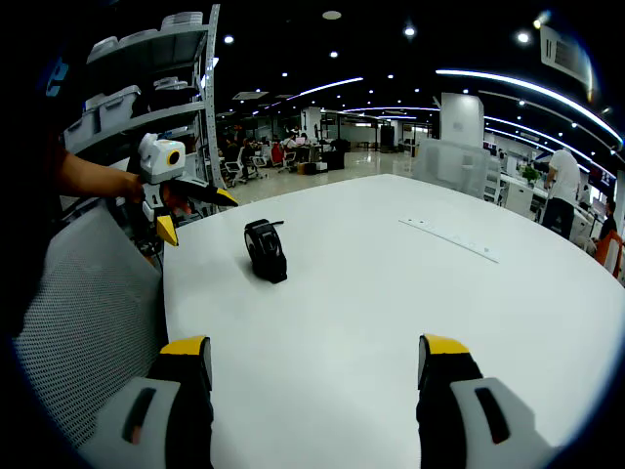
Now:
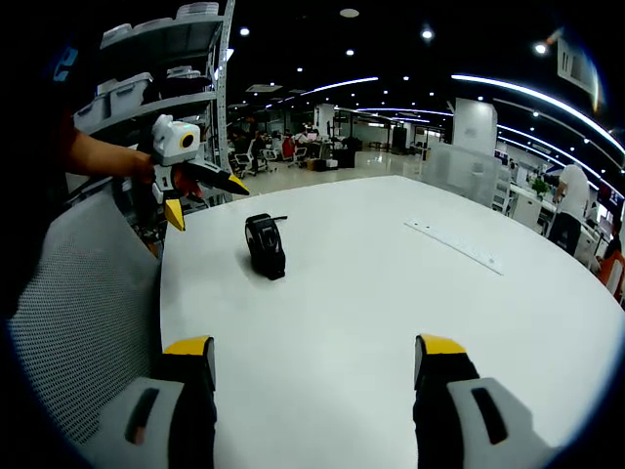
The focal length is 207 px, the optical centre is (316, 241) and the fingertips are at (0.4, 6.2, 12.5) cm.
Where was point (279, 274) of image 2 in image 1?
[282, 277]
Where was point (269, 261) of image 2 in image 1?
[270, 265]
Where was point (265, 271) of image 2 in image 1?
[267, 275]
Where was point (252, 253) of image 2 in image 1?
[253, 258]
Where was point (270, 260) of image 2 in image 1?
[271, 264]
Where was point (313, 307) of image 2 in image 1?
[317, 306]
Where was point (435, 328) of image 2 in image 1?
[436, 328]
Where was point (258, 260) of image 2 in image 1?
[259, 265]
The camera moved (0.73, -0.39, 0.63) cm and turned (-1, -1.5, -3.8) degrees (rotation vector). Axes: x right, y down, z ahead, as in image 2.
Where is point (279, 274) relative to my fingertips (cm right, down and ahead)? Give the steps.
Match in image 1: (282, 277)
Lens distortion: small
Without the rotation = (282, 277) rotated by (1, 1.5, 3.8) degrees = (285, 271)
Shift in x = 285 - 279 = 6 px, too small to triangulate
Estimated depth ≈ 32.7 cm
Right of the camera ≈ -6.0 cm
Down from the camera ≈ 5.2 cm
Offset = (right, down, depth) - fingertips = (-6.0, 5.2, 32.7) - (0.4, 6.2, 12.5) = (-6.4, -1.0, 20.2) cm
Between the fingers? no
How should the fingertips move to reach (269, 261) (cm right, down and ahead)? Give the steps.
Match in image 1: (270, 265)
Lens distortion: small
Without the rotation = (270, 265) rotated by (1, 1.5, 3.8) degrees = (274, 258)
Shift in x = 274 - 269 = 5 px, too small to triangulate
Estimated depth ≈ 31.9 cm
Right of the camera ≈ -7.5 cm
Down from the camera ≈ 3.1 cm
Offset = (right, down, depth) - fingertips = (-7.5, 3.1, 31.9) - (0.4, 6.2, 12.5) = (-7.9, -3.1, 19.4) cm
Between the fingers? no
